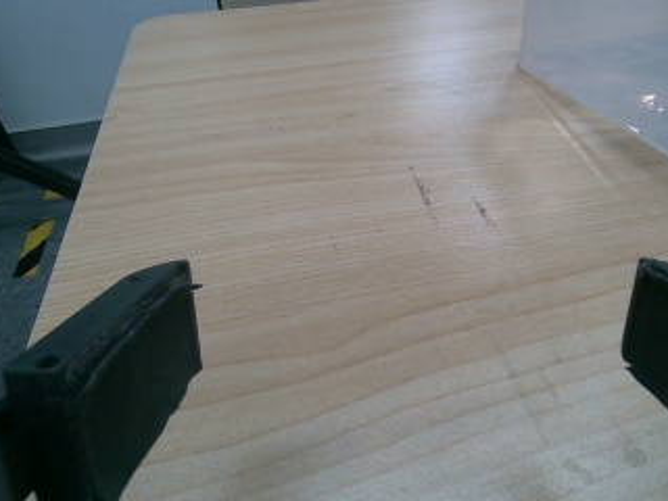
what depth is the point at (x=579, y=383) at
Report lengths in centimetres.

Approx. 17.4 cm

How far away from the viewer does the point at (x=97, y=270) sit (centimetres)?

Approx. 23.5 cm

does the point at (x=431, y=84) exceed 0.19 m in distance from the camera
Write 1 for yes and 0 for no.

1

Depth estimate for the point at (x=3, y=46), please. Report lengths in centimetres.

Approx. 128.6 cm

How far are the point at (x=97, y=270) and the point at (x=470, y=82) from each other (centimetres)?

Approx. 29.8 cm

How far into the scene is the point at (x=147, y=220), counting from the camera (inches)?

Approx. 10.2 in

